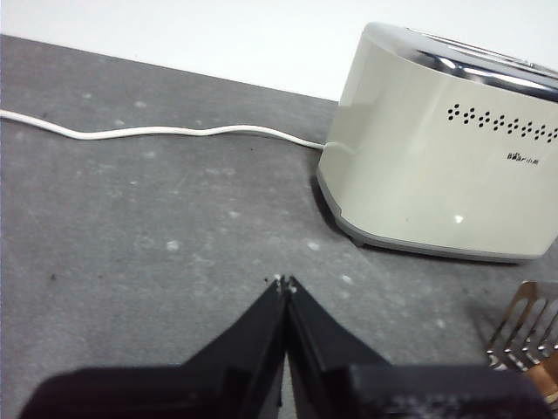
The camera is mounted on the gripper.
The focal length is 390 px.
Starting from the current fingertip position, how should the arm move in the gripper frame to reach the rack at [523, 326] (meters)? No need to be exact. Number only. Count left and down and forward as positive. -> [-0.21, 0.14, 0.17]
Before grasping the toaster at [436, 165], should you move the gripper right? -> yes
Still short of the toaster at [436, 165] after the jaws advance 0.1 metres straight ahead? -> yes
